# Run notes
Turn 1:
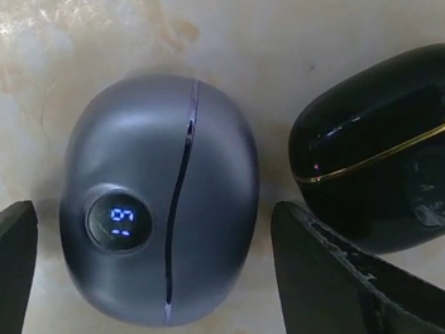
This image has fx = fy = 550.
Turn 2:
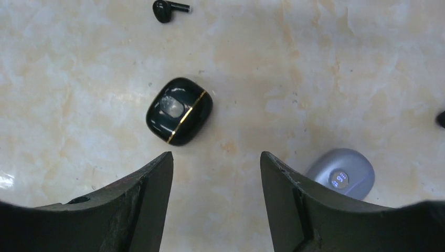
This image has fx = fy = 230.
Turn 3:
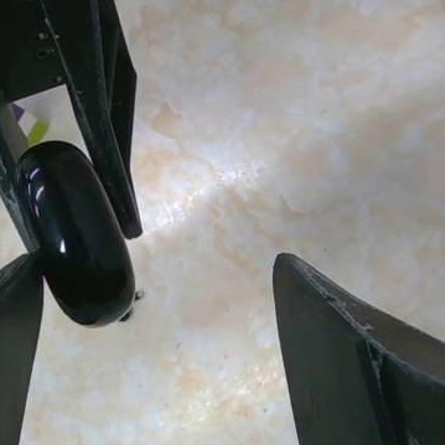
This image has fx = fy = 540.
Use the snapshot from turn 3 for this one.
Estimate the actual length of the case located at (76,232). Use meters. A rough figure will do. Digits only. 0.05
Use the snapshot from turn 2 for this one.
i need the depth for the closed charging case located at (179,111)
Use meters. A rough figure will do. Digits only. 0.18
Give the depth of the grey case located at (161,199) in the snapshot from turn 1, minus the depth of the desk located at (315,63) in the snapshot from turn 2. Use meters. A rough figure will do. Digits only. -0.09
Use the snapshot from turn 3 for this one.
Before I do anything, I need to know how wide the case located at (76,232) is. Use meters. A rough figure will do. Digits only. 0.02
